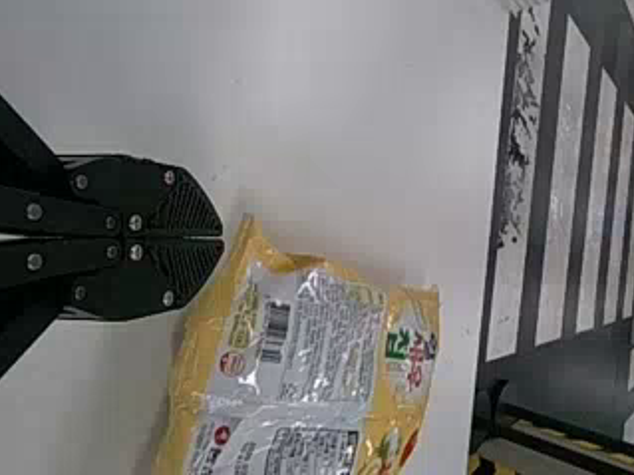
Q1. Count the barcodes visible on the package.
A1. There is one barcode visible on the package.

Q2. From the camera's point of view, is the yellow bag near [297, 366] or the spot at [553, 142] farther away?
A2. spot at [553, 142]

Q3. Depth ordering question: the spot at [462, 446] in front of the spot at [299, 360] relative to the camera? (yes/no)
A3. No

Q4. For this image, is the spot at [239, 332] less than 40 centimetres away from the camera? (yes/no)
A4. Yes

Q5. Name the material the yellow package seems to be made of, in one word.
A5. Plastic

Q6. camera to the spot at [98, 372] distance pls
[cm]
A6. 23.5

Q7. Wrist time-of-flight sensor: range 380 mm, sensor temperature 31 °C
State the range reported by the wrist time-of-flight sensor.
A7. The wrist time-of-flight sensor reports a range of 380 mm.

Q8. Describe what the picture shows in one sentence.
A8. A black robotic gripper with closed jaws is next to a yellow and silver snack-style package with Korean text on a white surface, with a dark slatted structure on the right.

